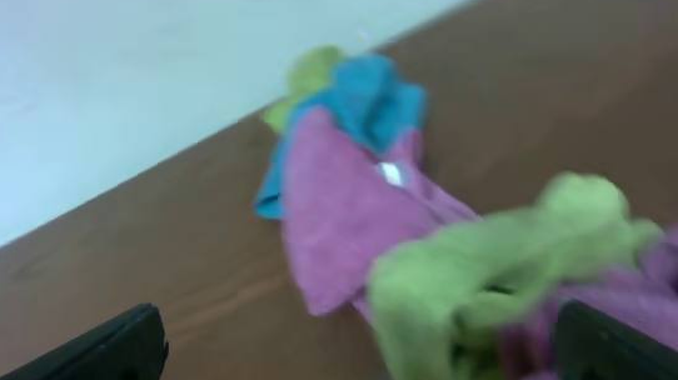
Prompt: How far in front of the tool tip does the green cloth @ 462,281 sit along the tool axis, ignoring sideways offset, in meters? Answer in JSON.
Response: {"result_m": 0.075}

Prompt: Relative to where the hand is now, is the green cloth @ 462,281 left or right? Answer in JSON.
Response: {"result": "right"}

